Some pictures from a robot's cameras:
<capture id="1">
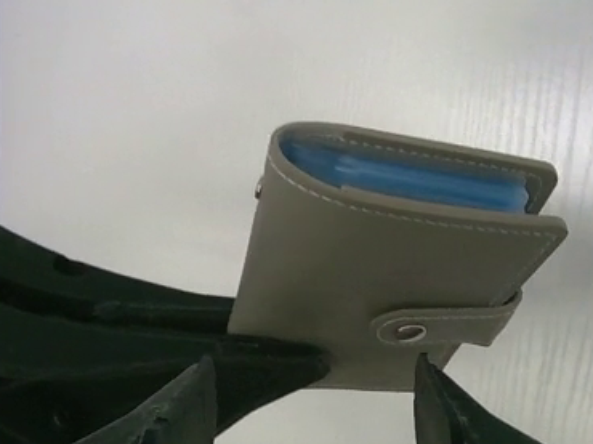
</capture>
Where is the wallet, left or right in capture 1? right
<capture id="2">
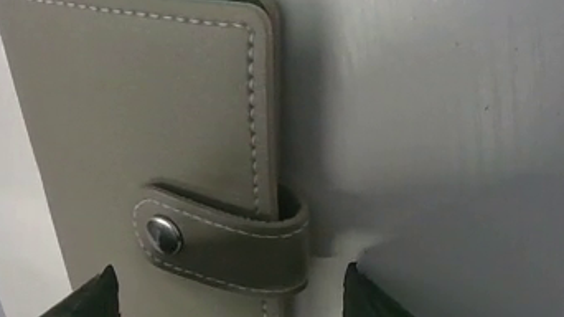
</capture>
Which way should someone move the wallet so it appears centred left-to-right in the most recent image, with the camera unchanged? right
